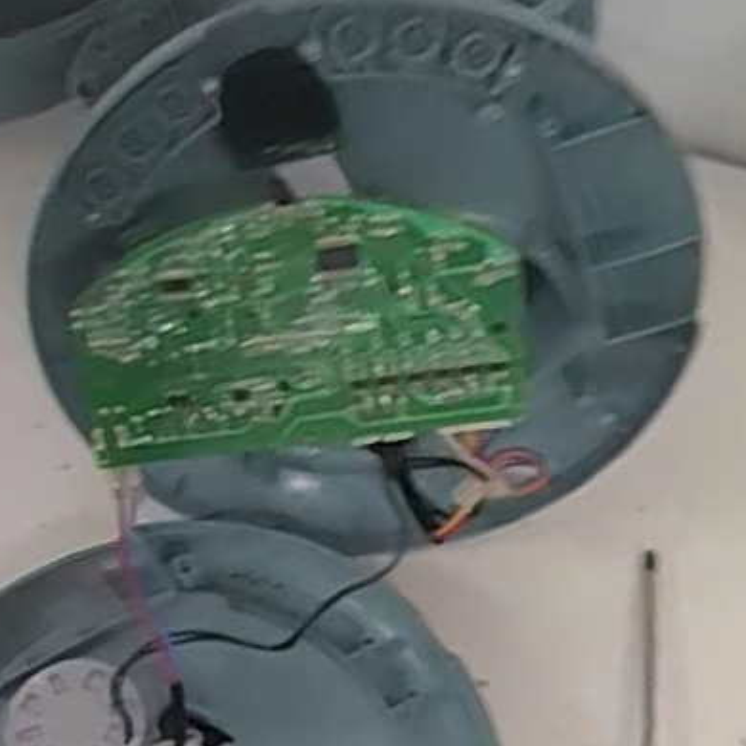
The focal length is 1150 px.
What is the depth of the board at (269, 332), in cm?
37.6
